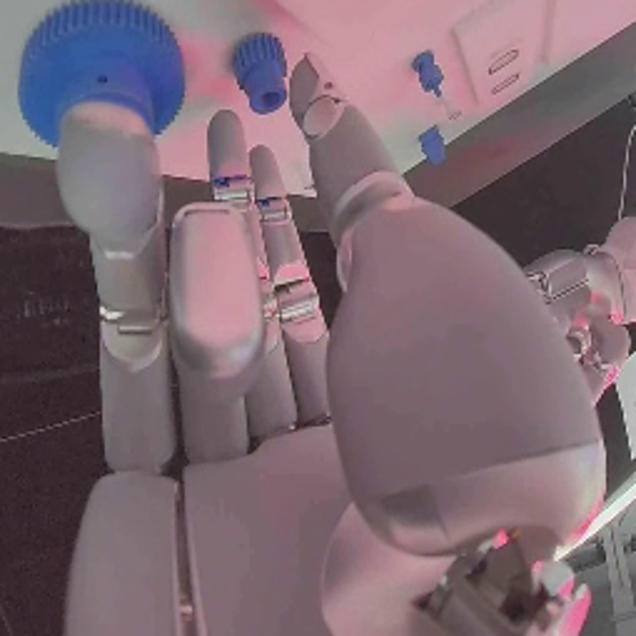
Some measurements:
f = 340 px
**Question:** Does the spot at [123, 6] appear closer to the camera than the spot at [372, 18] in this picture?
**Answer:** yes

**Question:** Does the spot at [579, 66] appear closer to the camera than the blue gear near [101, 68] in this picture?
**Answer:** no

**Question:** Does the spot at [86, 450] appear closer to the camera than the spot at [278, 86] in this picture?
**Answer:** no

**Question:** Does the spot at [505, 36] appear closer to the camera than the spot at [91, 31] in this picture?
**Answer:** no

